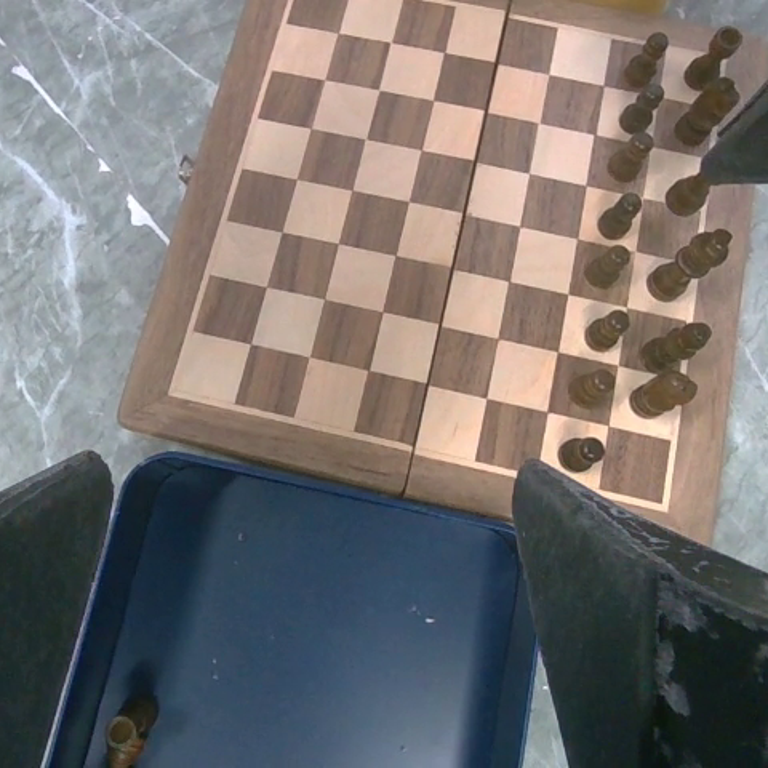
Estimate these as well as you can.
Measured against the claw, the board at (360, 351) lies right.
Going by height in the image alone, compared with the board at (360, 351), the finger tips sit lower.
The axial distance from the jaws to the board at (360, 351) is 148 mm.
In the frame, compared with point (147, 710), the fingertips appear higher.
